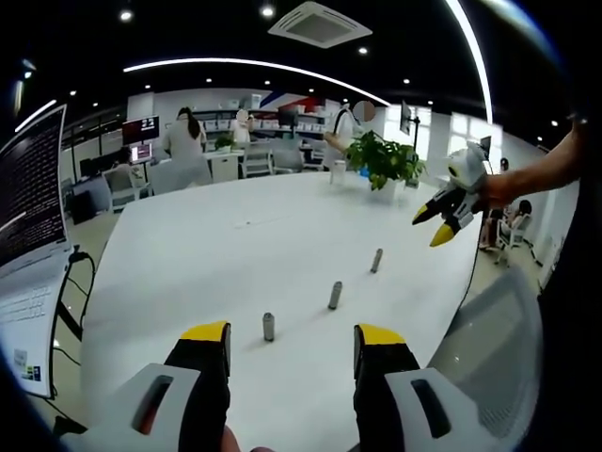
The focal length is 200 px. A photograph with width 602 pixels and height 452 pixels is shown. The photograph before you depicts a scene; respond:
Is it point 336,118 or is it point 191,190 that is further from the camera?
point 336,118

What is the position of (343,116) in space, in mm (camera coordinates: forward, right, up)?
(1552, 438, 1085)

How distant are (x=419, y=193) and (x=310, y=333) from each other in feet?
4.371

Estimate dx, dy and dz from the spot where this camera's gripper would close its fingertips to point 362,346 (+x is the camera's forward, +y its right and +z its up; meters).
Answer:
(-0.035, 0.028, 0.005)

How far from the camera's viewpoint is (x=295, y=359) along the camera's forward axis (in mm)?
241

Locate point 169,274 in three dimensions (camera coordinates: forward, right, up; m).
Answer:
(0.372, -0.279, -0.087)

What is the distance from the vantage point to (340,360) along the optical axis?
239mm

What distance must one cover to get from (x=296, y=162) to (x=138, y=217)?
2.100m

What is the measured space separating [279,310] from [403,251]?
0.390 m

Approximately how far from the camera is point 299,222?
0.639 metres

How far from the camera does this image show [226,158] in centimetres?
271.2

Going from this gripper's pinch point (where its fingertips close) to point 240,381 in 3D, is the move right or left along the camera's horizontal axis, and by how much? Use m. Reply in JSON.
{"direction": "left", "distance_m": 0.076}

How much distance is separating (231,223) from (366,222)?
1.498ft

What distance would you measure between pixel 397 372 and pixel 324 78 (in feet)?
19.210

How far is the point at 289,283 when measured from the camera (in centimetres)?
38.5

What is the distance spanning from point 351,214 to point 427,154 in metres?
5.423

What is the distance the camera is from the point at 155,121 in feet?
7.117

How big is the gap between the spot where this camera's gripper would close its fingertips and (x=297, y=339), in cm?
18.4

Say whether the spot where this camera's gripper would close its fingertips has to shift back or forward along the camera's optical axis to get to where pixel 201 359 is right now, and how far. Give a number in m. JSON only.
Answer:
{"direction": "back", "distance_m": 0.050}

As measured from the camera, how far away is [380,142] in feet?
2.632

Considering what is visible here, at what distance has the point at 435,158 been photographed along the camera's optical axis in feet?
13.561

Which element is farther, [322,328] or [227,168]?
[227,168]

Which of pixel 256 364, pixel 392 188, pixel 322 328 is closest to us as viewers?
pixel 256 364

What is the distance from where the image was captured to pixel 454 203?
295mm

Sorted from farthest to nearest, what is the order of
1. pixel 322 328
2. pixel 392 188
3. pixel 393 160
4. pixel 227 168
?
pixel 227 168, pixel 392 188, pixel 393 160, pixel 322 328

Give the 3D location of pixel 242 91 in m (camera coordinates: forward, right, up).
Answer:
(4.579, -1.570, 4.190)

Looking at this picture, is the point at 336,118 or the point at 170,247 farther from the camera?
the point at 336,118
